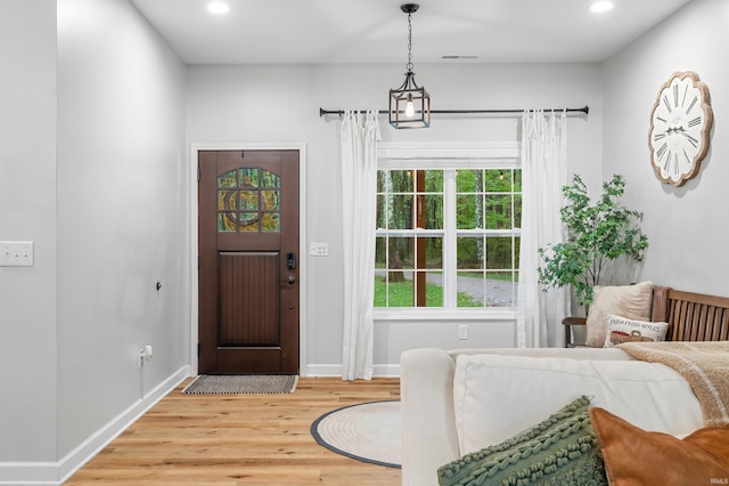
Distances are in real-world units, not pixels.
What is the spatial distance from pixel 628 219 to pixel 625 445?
11.8 ft

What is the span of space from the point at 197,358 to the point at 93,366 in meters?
1.83

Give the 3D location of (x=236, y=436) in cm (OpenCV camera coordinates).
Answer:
(-78, 117, 350)

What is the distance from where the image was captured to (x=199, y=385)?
184 inches

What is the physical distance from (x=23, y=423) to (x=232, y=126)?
2.95 meters

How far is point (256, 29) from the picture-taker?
419 cm

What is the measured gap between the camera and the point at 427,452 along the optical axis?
1.51m

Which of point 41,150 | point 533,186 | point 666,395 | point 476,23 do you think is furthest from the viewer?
point 533,186

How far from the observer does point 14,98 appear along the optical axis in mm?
2791

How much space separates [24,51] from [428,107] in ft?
7.70

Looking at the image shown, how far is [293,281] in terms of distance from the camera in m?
4.98

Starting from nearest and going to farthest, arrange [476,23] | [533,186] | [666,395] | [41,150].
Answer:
1. [666,395]
2. [41,150]
3. [476,23]
4. [533,186]

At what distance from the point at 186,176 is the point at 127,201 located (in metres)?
1.35

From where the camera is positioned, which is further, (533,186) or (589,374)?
(533,186)

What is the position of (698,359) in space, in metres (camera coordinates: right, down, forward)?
(0.90, 0.32, 1.56)

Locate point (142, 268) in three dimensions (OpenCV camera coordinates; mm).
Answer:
(-1508, 174, 3924)

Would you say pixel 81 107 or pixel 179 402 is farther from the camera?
pixel 179 402

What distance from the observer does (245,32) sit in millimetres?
4258

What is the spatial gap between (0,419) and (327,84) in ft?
11.3

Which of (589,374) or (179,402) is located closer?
(589,374)

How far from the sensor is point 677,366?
1547 mm

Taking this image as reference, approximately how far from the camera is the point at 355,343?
4.91 meters

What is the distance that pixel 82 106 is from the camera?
3.07 meters
